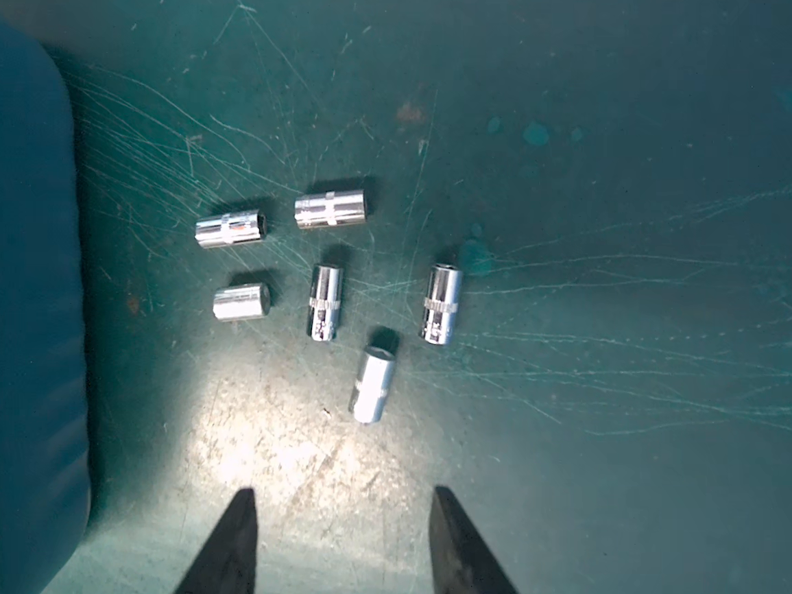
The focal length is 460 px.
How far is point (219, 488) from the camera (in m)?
0.197
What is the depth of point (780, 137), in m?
0.152
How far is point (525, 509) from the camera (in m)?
0.175
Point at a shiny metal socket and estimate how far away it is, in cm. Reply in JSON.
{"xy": [444, 281], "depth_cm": 16.4}
